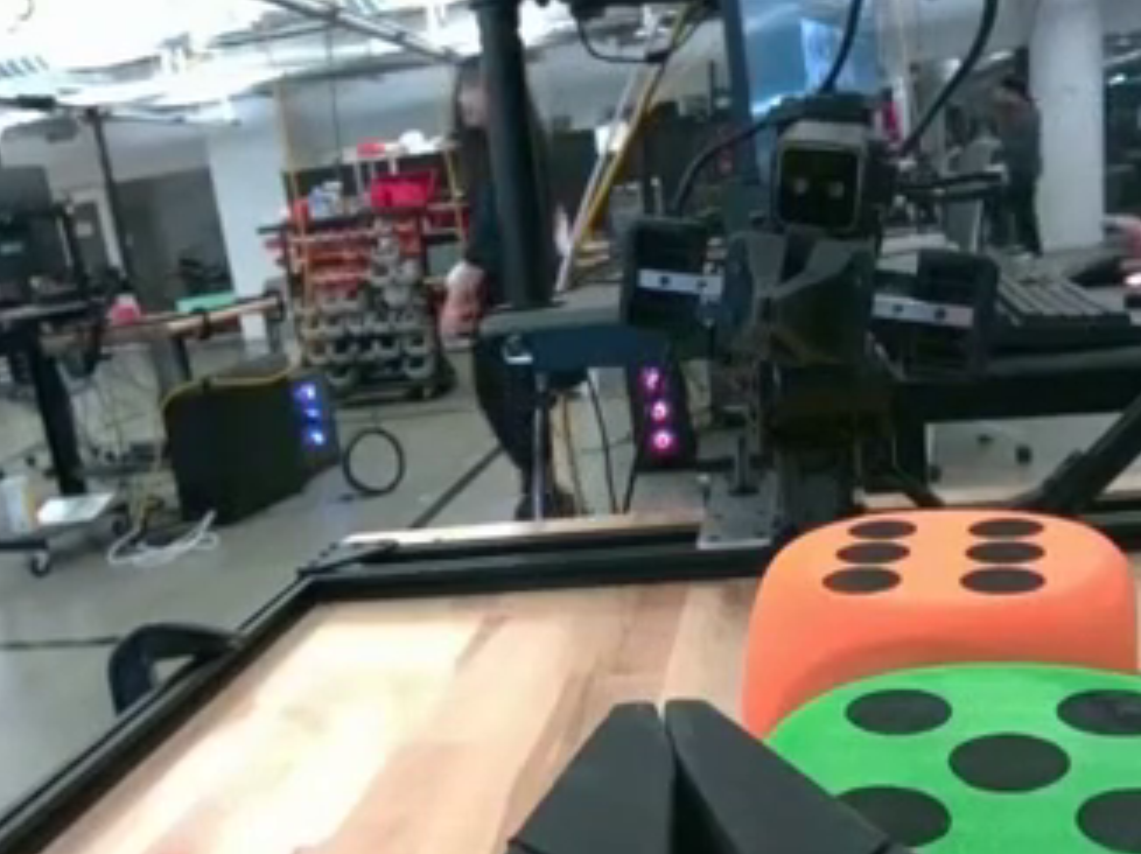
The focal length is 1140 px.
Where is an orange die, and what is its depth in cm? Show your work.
Pixel: (939, 586)
Opposite edges: (750, 635), (1130, 570)
Size in pixels = sqrt((1130 - 750)^2 + (635 - 570)^2) = 386 px
Physical size ≈ 7.9 cm
Distance = focal length * physical size / size in pixels = 1140 * 7.9 / 386 = 23.3 cm
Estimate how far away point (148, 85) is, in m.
5.59
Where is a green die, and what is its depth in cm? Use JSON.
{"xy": [1069, 782], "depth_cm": 15.6}
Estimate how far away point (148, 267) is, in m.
5.80
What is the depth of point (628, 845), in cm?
7.5
